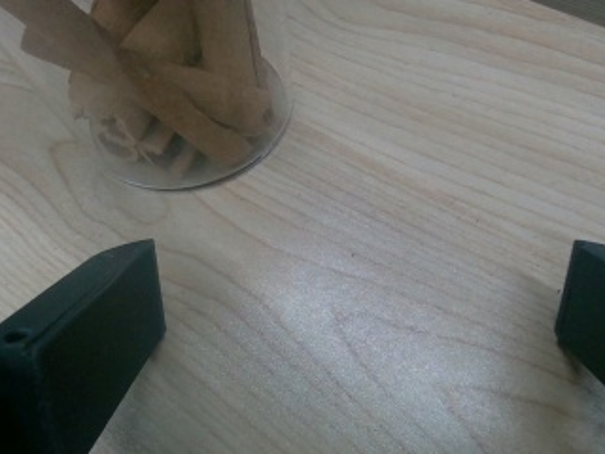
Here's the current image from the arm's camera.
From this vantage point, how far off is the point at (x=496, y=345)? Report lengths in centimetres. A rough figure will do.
10
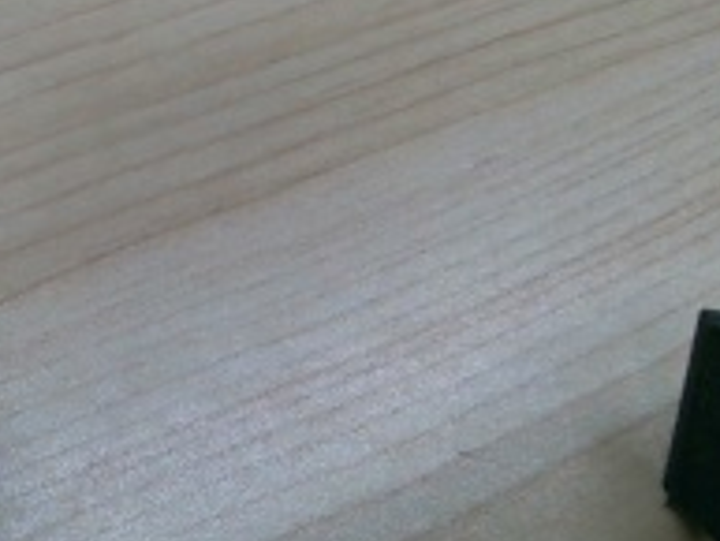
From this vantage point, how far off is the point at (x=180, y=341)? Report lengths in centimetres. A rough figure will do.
9
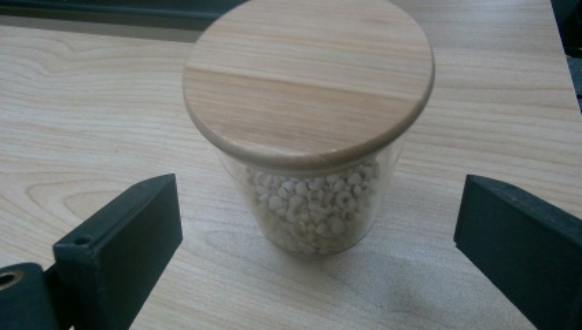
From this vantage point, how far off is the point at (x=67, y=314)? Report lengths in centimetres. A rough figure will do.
6
